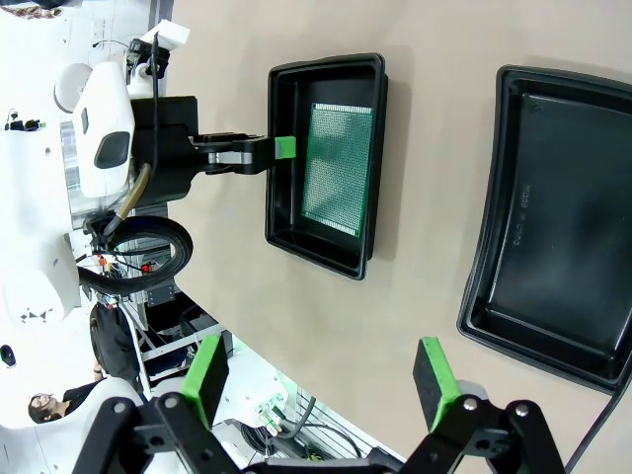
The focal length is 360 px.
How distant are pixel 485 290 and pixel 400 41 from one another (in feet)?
0.695

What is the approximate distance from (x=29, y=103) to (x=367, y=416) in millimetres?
3220

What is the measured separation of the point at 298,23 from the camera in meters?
0.326

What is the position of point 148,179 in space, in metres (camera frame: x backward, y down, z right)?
(-0.237, -0.049, -0.122)

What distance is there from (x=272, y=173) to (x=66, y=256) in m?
0.219

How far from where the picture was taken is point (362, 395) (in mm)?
377

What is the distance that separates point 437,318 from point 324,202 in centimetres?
15.9

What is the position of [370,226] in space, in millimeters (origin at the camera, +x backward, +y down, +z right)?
(-299, -17, 47)

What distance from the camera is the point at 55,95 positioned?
1.266 m

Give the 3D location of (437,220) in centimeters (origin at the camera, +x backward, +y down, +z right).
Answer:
(-27.4, -2.1, 9.9)

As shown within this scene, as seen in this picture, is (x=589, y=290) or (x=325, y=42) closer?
(x=589, y=290)

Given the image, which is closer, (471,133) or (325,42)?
(471,133)

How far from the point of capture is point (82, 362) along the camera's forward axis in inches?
100.29

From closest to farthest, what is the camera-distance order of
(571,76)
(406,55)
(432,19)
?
(571,76) < (432,19) < (406,55)

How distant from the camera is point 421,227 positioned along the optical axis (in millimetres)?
286

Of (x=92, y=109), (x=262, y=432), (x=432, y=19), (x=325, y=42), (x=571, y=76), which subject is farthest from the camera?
(x=262, y=432)

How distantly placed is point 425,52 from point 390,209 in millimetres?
138

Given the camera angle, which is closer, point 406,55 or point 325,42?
point 406,55

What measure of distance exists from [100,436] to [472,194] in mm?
264

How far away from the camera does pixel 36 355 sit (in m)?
2.231

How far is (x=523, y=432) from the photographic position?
76 millimetres

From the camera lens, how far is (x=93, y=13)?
2.116 meters

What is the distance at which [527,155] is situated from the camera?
0.209m
